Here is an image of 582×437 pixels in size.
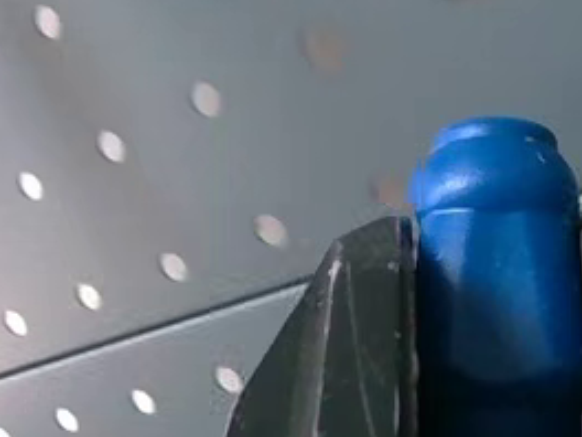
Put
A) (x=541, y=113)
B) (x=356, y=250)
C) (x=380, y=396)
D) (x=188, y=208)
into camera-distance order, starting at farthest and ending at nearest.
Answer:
(x=188, y=208) > (x=541, y=113) > (x=356, y=250) > (x=380, y=396)

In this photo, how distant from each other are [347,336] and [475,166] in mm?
26

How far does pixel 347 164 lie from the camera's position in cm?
13.4

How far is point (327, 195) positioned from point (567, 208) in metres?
0.054

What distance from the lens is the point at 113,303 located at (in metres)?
0.173

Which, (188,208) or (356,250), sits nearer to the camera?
(356,250)

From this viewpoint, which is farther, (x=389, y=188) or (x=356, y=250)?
(x=389, y=188)

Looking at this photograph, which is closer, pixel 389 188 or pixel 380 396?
pixel 380 396

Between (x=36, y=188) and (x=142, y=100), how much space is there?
35 mm

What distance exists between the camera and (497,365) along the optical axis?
8.3cm

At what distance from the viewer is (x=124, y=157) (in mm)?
158

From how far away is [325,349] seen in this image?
7.4 centimetres

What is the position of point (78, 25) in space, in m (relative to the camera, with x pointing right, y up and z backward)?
(-0.035, 0.033, -0.151)

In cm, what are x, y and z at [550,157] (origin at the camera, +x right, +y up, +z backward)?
(2.8, 0.7, -9.1)

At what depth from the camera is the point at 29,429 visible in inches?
7.82

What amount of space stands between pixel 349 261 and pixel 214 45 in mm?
63

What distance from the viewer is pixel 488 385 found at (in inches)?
3.26

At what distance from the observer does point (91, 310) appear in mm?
177

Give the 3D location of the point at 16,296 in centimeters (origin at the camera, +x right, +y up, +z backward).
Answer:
(-5.5, -1.6, -18.7)

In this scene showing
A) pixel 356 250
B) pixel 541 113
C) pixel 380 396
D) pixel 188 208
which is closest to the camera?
pixel 380 396

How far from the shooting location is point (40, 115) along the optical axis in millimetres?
164

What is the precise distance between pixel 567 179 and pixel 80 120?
96mm
